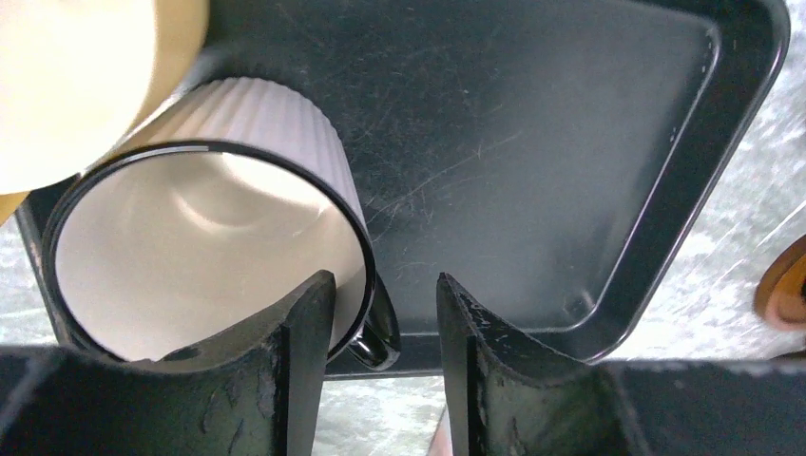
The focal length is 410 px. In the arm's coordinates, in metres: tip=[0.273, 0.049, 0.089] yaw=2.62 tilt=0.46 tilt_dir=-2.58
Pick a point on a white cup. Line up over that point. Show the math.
White cup: at (197, 225)
Spot straight below the gripper: (357, 195)
Offset right in the image ≈ -0.077 m
Offset up in the image ≈ -0.001 m
Image right, in the arm's axes = (cos(yaw), sin(yaw)) = (cos(2.62), sin(2.62)) = (-0.867, 0.498)
Image up, in the arm's axes = (-sin(yaw), cos(yaw)) = (-0.498, -0.867)
Move = offset right · image right + offset up · image up = -0.077 · (-0.867, 0.498) + (-0.001) · (-0.498, -0.867) = (0.067, -0.037) m
Goal = tip + move = (0.273, 0.049) + (0.067, -0.037) = (0.340, 0.012) m
Distance to move = √(0.067² + (-0.037)²) = 0.077 m
Lined up already (within 0.02 m)? 0.077 ≥ 0.02, so no
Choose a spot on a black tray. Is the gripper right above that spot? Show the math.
Black tray: at (541, 118)
Spot straight below the gripper: (357, 195)
Offset right in the image ≈ 0.098 m
Offset up in the image ≈ 0.038 m
Image right, in the arm's axes = (cos(yaw), sin(yaw)) = (cos(2.62), sin(2.62)) = (-0.867, 0.498)
Image up, in the arm's axes = (-sin(yaw), cos(yaw)) = (-0.498, -0.867)
Move = offset right · image right + offset up · image up = 0.098 · (-0.867, 0.498) + 0.038 · (-0.498, -0.867) = (-0.104, 0.016) m
Goal = tip + move = (0.273, 0.049) + (-0.104, 0.016) = (0.169, 0.065) m
Distance to move = √((-0.104)² + 0.016²) = 0.105 m
Lined up (within 0.02 m)? 0.105 ≥ 0.02, so no
